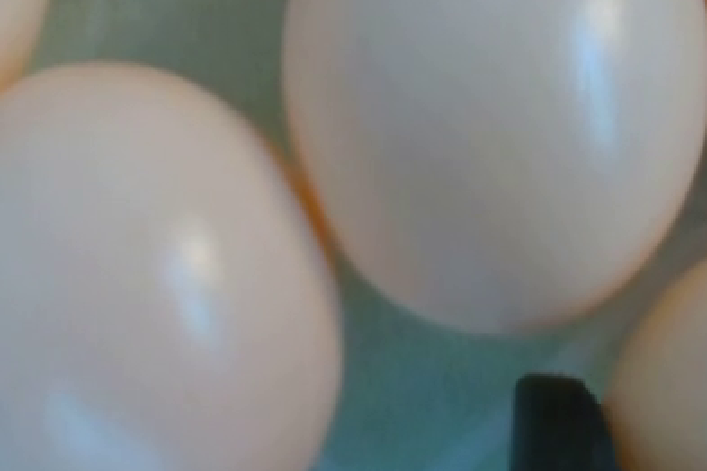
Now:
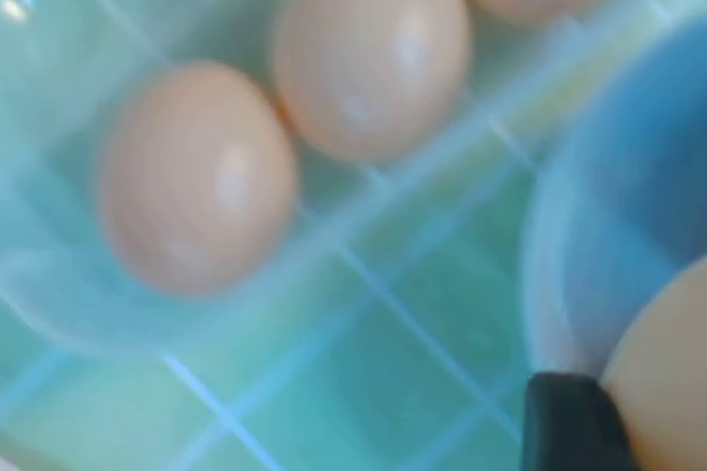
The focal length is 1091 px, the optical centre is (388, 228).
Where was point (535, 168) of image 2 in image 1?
out of view
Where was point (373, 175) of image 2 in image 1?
out of view
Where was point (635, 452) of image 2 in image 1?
on the gripper
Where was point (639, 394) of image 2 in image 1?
moved
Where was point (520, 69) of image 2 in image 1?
out of view
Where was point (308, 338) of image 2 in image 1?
out of view
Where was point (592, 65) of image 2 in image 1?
out of view
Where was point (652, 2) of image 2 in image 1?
out of view
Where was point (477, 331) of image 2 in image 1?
out of view
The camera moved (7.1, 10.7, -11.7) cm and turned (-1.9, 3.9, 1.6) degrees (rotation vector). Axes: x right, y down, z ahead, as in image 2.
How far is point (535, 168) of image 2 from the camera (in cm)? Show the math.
Same point in image 1: out of view, so can't triangulate
Depth: about 27.1 cm
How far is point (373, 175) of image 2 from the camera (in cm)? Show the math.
Same point in image 1: out of view, so can't triangulate
Depth: about 26.9 cm
